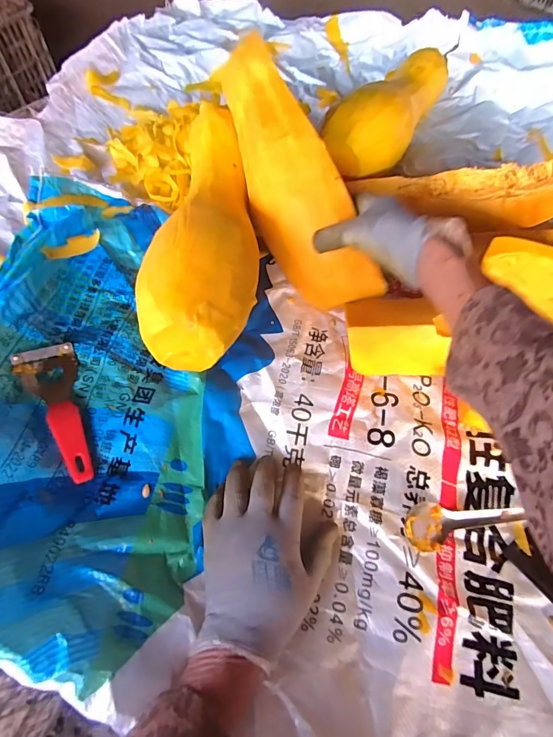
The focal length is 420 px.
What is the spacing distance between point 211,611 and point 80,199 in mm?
510

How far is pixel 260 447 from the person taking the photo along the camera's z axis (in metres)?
0.432

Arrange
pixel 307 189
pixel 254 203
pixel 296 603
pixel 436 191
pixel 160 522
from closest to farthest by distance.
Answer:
pixel 296 603
pixel 160 522
pixel 307 189
pixel 254 203
pixel 436 191

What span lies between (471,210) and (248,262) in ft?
1.075

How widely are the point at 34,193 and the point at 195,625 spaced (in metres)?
0.525

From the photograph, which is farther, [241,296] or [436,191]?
[436,191]

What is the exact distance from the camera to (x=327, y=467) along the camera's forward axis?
418mm

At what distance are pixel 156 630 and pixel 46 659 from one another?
0.270ft

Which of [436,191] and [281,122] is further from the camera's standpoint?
[436,191]

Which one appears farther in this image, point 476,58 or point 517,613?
point 476,58

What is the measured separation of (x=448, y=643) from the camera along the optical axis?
0.354 metres

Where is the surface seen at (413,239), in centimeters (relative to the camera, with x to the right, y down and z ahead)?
(12.3, -11.5, 37.1)

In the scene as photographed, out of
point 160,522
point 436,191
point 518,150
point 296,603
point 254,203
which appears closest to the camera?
point 296,603

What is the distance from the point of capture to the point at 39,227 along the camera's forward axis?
512mm

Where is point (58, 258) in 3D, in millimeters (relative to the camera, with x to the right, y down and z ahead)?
(-267, -135, 509)

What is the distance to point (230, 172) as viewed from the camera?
0.530m

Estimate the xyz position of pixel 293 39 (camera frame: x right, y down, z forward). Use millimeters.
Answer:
(33, -623, 785)

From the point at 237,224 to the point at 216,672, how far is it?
1.291 ft

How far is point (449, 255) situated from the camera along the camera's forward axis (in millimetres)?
347

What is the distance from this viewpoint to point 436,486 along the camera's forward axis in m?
0.411

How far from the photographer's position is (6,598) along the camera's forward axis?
319mm

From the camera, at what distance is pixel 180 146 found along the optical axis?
23.84 inches

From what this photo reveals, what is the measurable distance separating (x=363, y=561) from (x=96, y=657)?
23.3 centimetres
